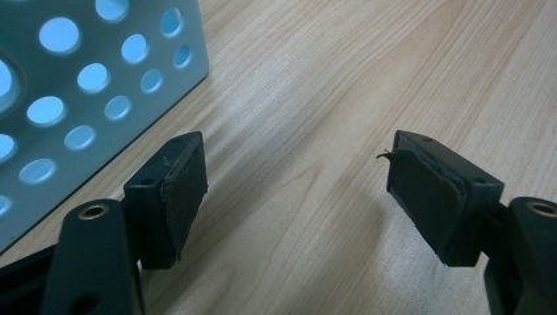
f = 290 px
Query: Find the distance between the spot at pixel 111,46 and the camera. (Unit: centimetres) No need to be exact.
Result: 8 cm.
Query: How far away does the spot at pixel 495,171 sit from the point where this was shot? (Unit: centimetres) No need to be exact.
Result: Its depth is about 12 cm.
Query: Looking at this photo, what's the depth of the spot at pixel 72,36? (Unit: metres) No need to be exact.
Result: Roughly 0.07 m from the viewpoint.
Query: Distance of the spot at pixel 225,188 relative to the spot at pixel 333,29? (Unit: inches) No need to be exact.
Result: approx 4 in
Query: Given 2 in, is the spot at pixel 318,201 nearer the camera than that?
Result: nope
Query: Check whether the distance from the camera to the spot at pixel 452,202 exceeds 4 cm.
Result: yep
